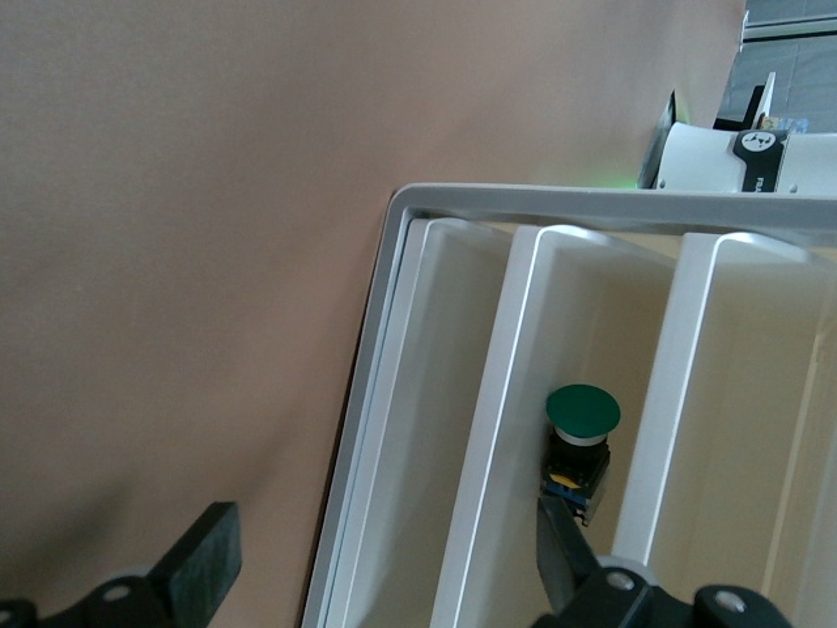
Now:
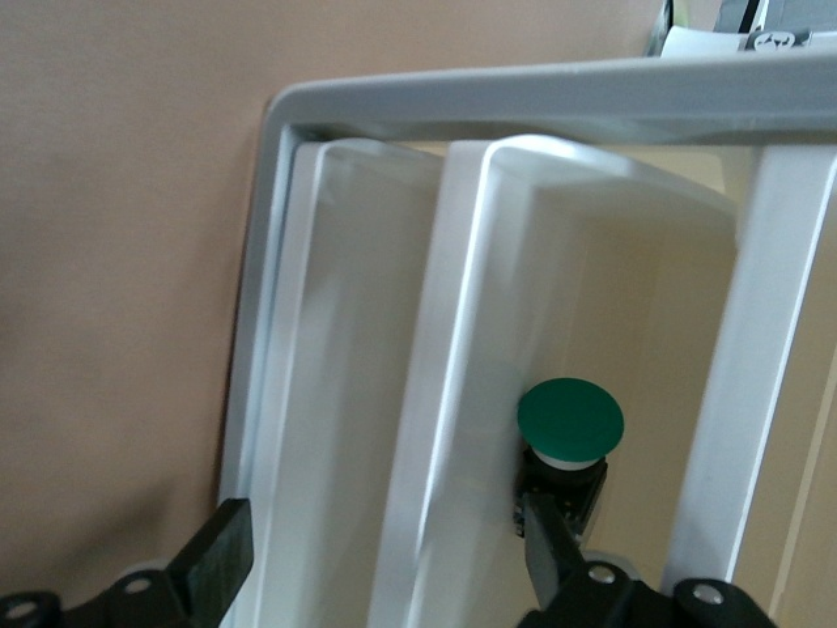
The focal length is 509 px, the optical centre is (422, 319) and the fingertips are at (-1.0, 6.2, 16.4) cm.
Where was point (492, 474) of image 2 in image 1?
[528, 449]
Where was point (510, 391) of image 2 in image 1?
[541, 392]
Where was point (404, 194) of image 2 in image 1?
[477, 255]
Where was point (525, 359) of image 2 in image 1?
[551, 370]
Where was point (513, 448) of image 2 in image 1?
[543, 431]
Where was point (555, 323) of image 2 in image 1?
[573, 348]
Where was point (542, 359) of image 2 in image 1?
[565, 371]
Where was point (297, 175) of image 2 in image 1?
[409, 239]
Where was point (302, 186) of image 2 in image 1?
[413, 247]
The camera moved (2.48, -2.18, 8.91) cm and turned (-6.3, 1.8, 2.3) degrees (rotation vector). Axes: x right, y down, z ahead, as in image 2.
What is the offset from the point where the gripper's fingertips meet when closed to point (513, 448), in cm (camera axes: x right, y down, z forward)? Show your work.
Same point in image 1: (543, 431)
Lens distortion: small
With the camera's turn undone = (543, 431) rotated by (6.3, -1.8, -2.3) degrees = (527, 368)
Disparity in y = 368 − 448 = -80 px
Pixels from centre = 368 − 319 = 49 px
Depth = (focal length × move down − pixels from centre × move ahead) / disparity = (509 × (-2.18) − 49 × 8.91) / (-80) = (-1109.62 − 436.59) / (-80) = -1546.21 / (-80) = 19.3 cm
Right of the camera = (x − centre x) × depth / focal length = (513 − 422) × 19.3 / 509 = 3.5 cm
Down from the camera = (y − centre y) × depth / focal length = (448 − 319) × 19.3 / 509 = 4.9 cm
From the fingertips = (right, down, depth) − fingertips = (3.5, 4.9, 19.3) − (-1.0, 6.2, 16.4) = (4.5, -1.3, 2.9) cm
Between the fingers? no
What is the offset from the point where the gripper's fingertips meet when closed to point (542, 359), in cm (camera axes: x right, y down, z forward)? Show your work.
Same point in image 1: (565, 371)
Lens distortion: small
With the camera's turn undone = (565, 371) rotated by (6.3, -1.8, -2.3) degrees = (548, 309)
Disparity in y = 309 − 359 = -50 px
Pixels from centre = 309 − 319 = -10 px
Depth = (focal length × move down − pixels from centre × move ahead) / disparity = (509 × (-2.18) − (-10) × 8.91) / (-50) = (-1109.62 − (-89.1)) / (-50) = -1020.52 / (-50) = 20.4 cm
Right of the camera = (x − centre x) × depth / focal length = (542 − 422) × 20.4 / 509 = 4.8 cm
Down from the camera = (y − centre y) × depth / focal length = (359 − 319) × 20.4 / 509 = 1.6 cm
From the fingertips = (right, down, depth) − fingertips = (4.8, 1.6, 20.4) − (-1.0, 6.2, 16.4) = (5.8, -4.6, 4.0) cm
Between the fingers? no
